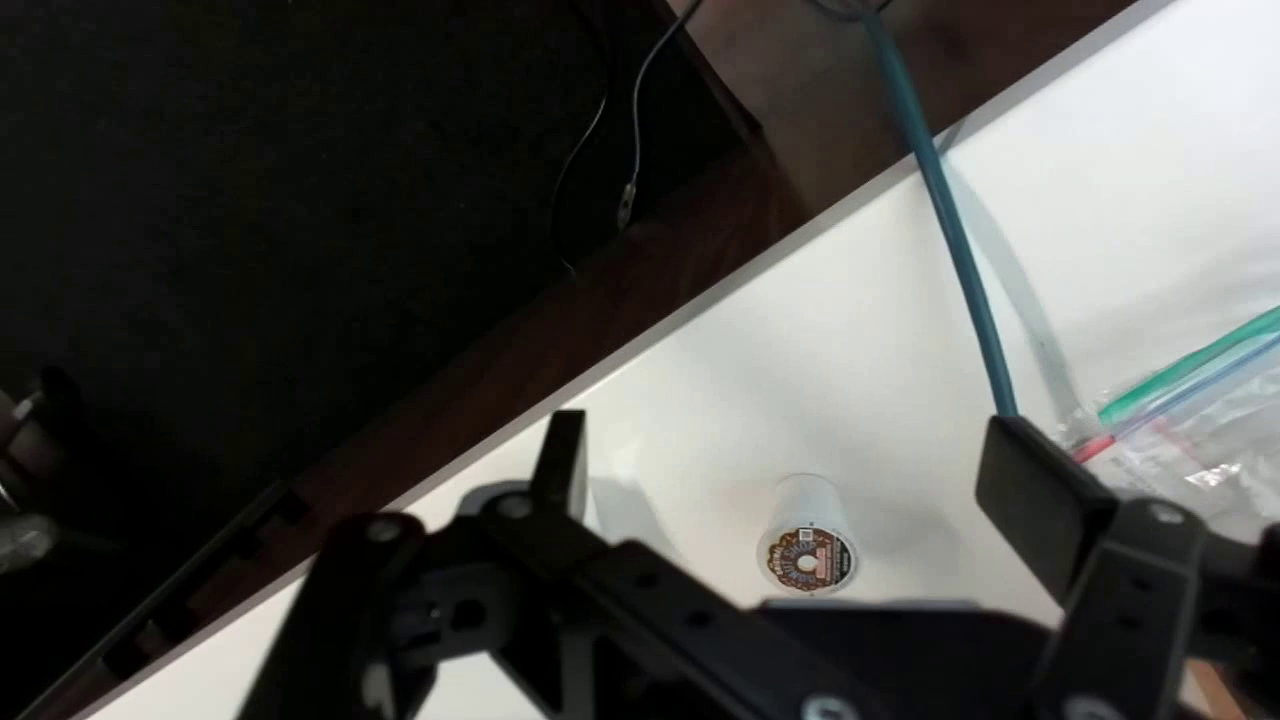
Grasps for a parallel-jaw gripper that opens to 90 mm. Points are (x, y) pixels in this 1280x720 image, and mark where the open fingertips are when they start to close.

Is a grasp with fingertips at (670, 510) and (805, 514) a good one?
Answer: No

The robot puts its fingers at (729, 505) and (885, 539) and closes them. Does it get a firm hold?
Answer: Yes

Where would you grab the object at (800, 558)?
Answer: [[737, 518], [878, 520]]

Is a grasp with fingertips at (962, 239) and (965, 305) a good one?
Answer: No

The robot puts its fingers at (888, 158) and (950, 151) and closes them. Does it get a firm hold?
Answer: No

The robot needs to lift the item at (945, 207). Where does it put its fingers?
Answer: [[928, 285], [1001, 260]]

